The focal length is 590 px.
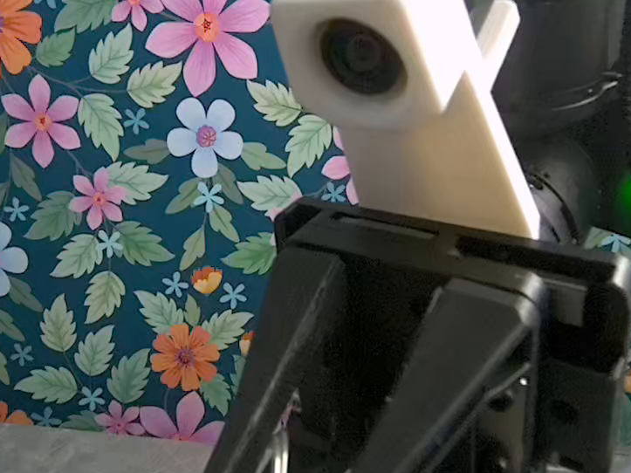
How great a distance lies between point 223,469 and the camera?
13.1 cm

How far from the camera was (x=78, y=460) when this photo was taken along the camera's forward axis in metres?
0.645

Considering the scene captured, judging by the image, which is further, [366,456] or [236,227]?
[236,227]

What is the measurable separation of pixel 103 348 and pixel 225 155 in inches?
10.99

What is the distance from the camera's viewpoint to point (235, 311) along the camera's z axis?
29.07 inches

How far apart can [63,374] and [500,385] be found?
0.717m

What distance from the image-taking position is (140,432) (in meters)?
0.771

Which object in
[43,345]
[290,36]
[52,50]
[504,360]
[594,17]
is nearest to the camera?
[290,36]

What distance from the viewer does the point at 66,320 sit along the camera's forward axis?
72.2cm

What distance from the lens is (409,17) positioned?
10.5 cm

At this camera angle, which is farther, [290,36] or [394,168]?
[394,168]

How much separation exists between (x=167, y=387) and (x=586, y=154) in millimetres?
644

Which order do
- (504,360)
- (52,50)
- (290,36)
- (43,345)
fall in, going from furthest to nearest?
(43,345) → (52,50) → (504,360) → (290,36)

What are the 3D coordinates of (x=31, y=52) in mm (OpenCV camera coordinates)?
(-324, -195, 636)

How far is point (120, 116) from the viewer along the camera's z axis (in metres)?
0.662

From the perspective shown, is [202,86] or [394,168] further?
[202,86]

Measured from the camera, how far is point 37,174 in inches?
26.45

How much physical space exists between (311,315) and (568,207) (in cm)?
10.6

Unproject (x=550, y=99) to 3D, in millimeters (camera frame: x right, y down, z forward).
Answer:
(77, -43, 199)

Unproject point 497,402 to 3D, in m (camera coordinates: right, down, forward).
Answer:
(0.044, 0.038, 0.149)

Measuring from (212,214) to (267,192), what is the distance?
0.071m

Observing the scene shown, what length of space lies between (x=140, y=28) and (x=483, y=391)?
1.995 feet

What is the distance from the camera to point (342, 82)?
0.126 metres
